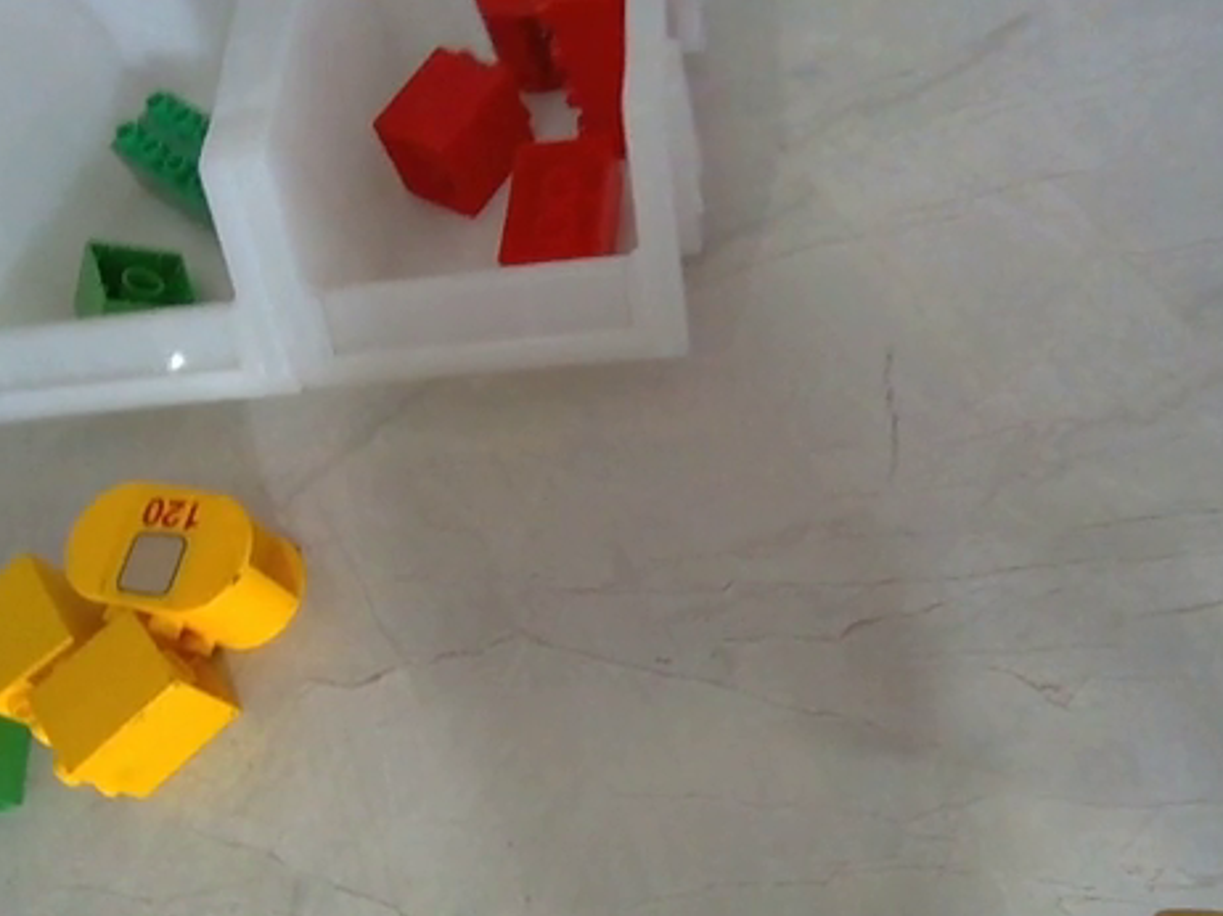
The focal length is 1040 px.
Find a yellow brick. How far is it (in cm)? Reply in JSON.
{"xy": [125, 710], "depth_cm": 28.2}
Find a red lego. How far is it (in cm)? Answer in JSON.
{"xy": [453, 128], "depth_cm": 33.3}
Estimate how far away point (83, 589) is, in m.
0.30
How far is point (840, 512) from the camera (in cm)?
29.2
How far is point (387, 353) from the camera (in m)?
0.31
